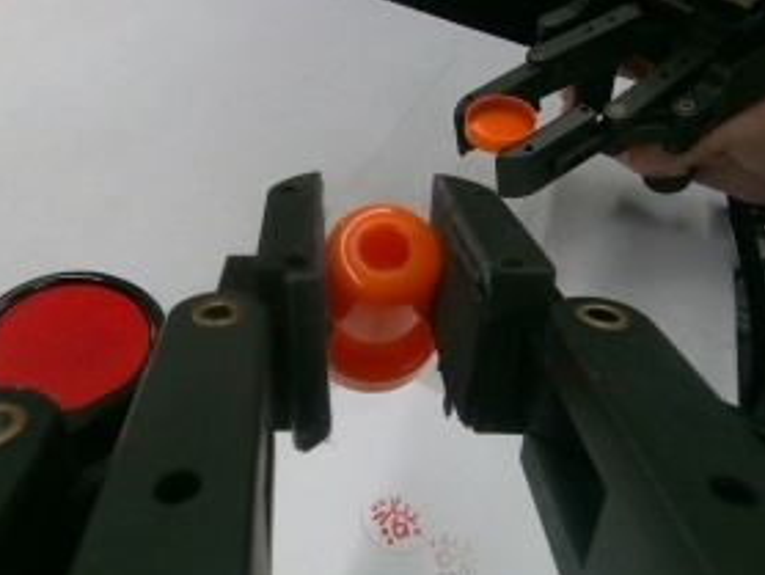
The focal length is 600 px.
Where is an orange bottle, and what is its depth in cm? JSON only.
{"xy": [381, 243], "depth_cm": 10.1}
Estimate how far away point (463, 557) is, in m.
0.19
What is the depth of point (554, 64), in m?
0.24
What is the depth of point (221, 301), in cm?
7.7
